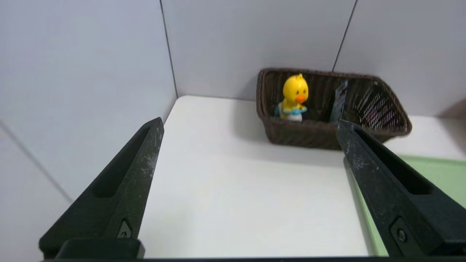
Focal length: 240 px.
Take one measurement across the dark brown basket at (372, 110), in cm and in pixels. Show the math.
Real size ≈ 29.4 cm
Opposite edges: (256, 104), (407, 116)
Size in the image = √((407 - 256)² + (116 - 104)²) = 151 px
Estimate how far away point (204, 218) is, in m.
0.407
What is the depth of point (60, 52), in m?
0.276
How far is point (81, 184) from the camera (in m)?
0.335
